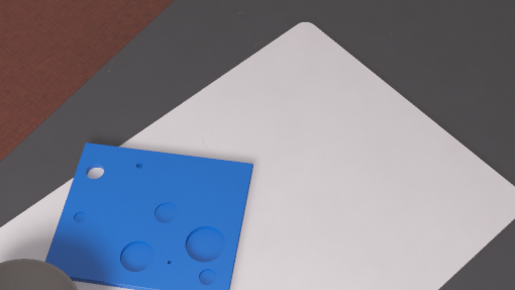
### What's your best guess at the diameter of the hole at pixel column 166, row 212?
2.7 centimeters.

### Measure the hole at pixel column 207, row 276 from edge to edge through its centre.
1.9 centimeters.

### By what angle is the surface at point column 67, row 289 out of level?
80°.

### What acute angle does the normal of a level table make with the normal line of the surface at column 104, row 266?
0°.

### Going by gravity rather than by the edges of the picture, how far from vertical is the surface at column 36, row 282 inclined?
13°.

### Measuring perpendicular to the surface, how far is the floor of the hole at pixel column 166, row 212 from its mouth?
0.4 centimeters.

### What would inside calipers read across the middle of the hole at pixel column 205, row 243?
4.4 centimeters.

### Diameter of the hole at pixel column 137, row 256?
3.7 centimeters.

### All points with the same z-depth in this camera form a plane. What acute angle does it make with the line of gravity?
57°.

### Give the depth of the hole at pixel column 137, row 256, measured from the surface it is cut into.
0.6 centimeters.

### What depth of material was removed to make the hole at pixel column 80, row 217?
0.3 centimeters.

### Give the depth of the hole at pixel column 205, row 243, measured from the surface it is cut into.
0.7 centimeters.

